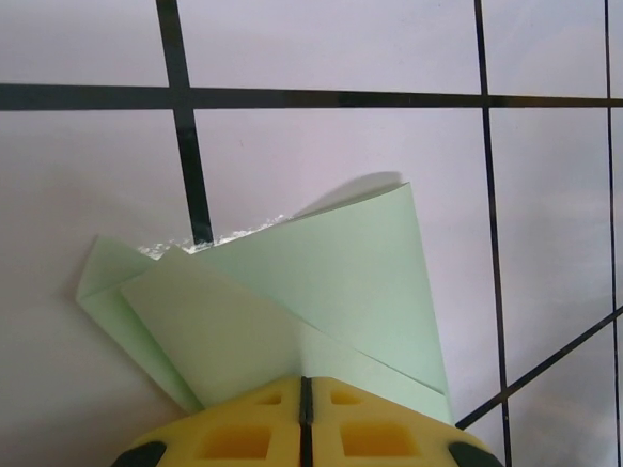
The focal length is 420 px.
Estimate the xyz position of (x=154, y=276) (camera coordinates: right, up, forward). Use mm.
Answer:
(-27, -7, 72)

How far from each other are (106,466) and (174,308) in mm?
30

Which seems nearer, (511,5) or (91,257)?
(91,257)

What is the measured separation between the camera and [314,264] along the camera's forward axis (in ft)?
0.311

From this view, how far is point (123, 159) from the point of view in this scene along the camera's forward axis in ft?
0.236

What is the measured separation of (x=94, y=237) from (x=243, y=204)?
28 mm

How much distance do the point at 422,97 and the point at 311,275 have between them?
0.199 ft

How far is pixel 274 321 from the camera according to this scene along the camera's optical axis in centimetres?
8.7

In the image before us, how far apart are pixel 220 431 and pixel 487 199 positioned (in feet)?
0.357

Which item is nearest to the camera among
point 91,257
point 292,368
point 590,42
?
point 91,257

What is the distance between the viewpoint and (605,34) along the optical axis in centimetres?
19.0

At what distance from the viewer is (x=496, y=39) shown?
139 mm

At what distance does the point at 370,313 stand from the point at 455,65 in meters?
0.078

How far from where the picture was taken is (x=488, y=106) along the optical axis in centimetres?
13.7

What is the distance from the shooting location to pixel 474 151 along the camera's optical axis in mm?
133

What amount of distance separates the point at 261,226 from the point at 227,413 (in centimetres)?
3.7

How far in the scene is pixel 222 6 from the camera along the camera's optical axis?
82mm

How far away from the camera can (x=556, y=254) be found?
0.168 meters

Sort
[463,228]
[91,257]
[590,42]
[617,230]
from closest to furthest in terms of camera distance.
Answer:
[91,257] < [463,228] < [590,42] < [617,230]

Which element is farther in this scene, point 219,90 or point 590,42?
point 590,42

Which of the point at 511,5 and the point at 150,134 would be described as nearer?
the point at 150,134

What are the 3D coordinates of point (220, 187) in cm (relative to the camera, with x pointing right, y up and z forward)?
(-1.8, 0.9, 8.3)

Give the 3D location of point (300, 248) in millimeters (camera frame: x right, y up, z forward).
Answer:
(-2, -3, 93)
